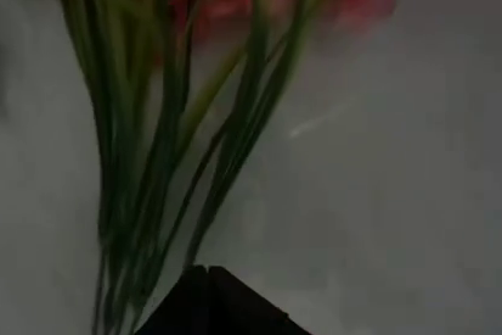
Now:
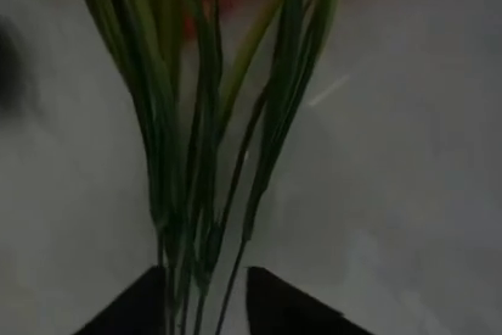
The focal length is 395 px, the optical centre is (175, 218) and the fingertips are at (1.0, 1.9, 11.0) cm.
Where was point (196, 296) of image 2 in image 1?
[131, 315]
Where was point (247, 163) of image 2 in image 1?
[197, 193]
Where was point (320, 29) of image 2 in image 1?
[281, 78]
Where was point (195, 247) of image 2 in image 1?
[135, 273]
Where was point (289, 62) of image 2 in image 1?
[248, 104]
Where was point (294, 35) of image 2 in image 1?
[255, 81]
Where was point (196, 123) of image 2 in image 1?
[153, 153]
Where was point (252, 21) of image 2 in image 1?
[219, 62]
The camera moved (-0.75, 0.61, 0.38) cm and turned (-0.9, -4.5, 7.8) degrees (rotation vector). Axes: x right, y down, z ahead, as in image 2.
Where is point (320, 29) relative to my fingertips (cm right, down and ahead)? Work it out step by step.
Same point in image 1: (281, 78)
Lens distortion: small
Corrected for the turn = (281, 78) rotated by (0.9, 4.5, -7.8) degrees = (294, 52)
Disparity in x = 294 - 320 = -26 px
Pixels from centre = 294 - 175 = 119 px
Depth = (focal length * move right - pixels from centre * move ahead) / disparity = (395 * (-0.75) - 119 * 0.38) / (-26) = (-296.25 - 45.22) / (-26) = -341.47 / (-26) = 13.1 cm
Right of the camera = (x - centre x) * depth / focal length = (320 - 175) * 13.1 / 395 = 4.8 cm
Down from the camera = (y - centre y) * depth / focal length = (29 - 218) * 13.1 / 395 = -6.3 cm
Offset = (right, down, depth) - fingertips = (4.8, -6.3, 13.1) - (1.0, 1.9, 11.0) = (3.8, -8.2, 2.1) cm
Is that point where the fingertips would close? no
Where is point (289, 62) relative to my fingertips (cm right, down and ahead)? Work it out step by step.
Same point in image 1: (248, 104)
Lens distortion: small
Corrected for the turn = (248, 104) rotated by (0.9, 4.5, -7.8) degrees = (264, 84)
Disparity in x = 264 - 289 = -25 px
Pixels from centre = 264 - 175 = 89 px
Depth = (focal length * move right - pixels from centre * move ahead) / disparity = (395 * (-0.75) - 89 * 0.38) / (-25) = (-296.25 - 33.82) / (-25) = -330.07 / (-25) = 13.2 cm
Right of the camera = (x - centre x) * depth / focal length = (289 - 175) * 13.2 / 395 = 3.8 cm
Down from the camera = (y - centre y) * depth / focal length = (62 - 218) * 13.2 / 395 = -5.2 cm
Offset = (right, down, depth) - fingertips = (3.8, -5.2, 13.2) - (1.0, 1.9, 11.0) = (2.8, -7.1, 2.2) cm
Is that point where the fingertips would close? no
